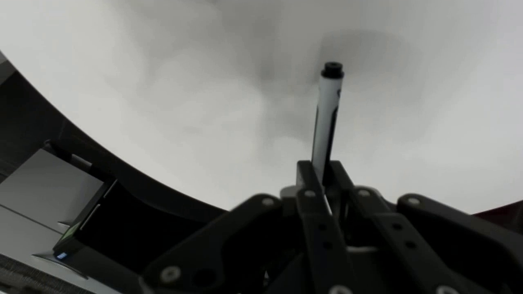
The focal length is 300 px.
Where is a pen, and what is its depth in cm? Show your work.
Location: (327, 110)
Endpoints: (315, 120), (335, 123)
Span in the image = √((335 − 315)² + (123 − 120)²) = 20 px
True span ≈ 1.0 cm
Distance = focal length × true span ÷ span in the image = 300 × 1.0 ÷ 20 = 15.0 cm
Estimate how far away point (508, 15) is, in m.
0.195
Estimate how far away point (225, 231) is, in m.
0.102
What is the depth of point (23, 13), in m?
0.247
